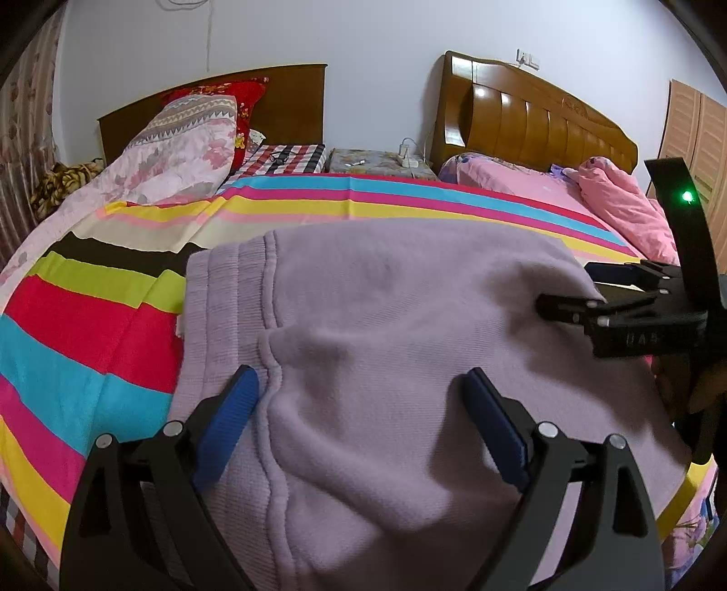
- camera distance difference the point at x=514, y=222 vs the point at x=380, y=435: 10.5 inches
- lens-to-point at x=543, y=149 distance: 47.2 inches
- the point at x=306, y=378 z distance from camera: 4.2 inches
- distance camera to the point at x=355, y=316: 4.9 inches
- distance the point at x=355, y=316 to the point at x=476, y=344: 2.3 inches
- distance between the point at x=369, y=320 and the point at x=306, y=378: 1.4 inches
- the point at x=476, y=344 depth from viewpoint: 4.9 inches
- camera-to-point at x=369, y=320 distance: 4.8 inches
